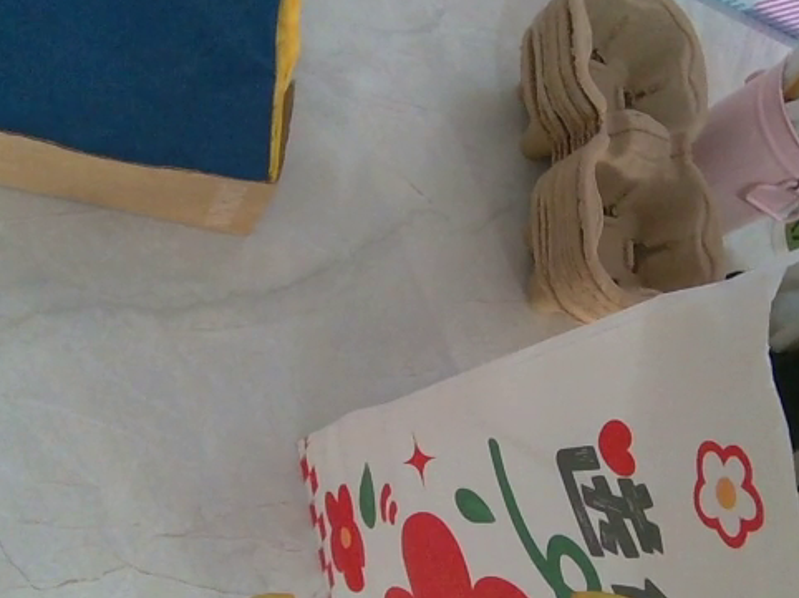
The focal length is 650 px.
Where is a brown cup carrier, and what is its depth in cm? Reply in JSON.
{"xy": [624, 231], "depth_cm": 40.9}
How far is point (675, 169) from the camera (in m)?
0.39
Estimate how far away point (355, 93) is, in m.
0.39
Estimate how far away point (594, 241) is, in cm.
34.2
